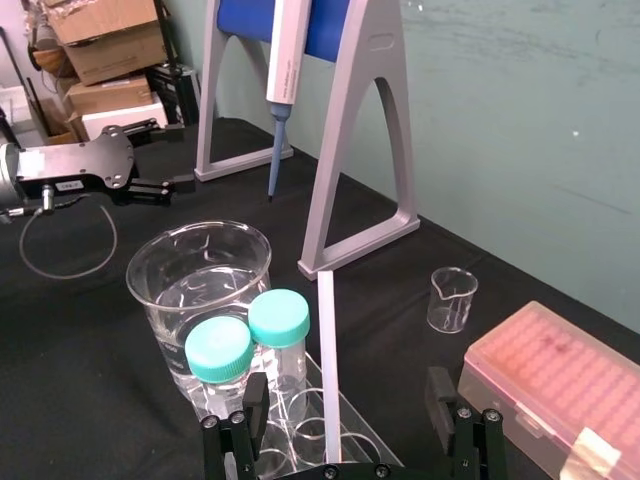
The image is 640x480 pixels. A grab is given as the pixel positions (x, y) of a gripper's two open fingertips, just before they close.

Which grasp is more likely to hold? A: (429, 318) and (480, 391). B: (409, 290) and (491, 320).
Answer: B

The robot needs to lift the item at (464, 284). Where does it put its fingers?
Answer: [[415, 296], [482, 314]]

